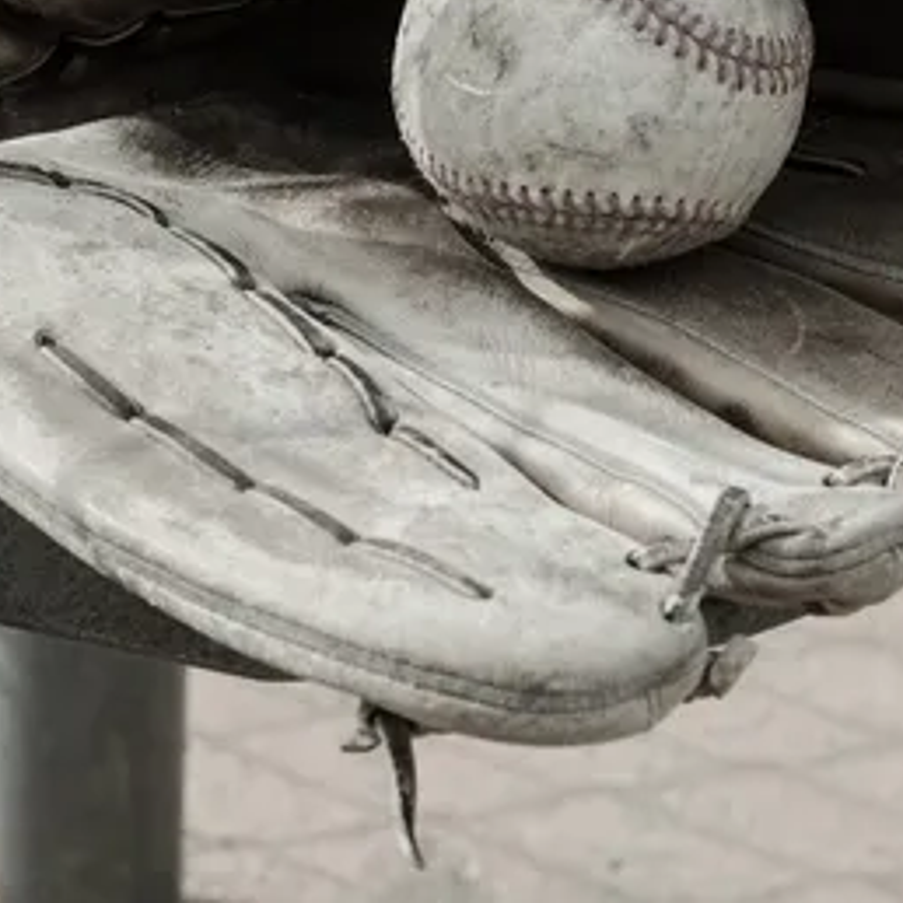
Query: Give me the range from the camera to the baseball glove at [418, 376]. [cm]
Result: The depth is 71.0cm.
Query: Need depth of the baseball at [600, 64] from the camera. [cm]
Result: The baseball at [600, 64] sits about 70.4cm away.
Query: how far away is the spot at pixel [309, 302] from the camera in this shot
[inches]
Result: That's 28.8in.
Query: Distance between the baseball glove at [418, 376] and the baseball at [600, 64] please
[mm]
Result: Roughly 64mm.
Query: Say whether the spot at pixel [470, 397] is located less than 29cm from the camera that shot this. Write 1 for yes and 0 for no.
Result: 0
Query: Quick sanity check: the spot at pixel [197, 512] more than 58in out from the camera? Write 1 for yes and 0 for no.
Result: 0
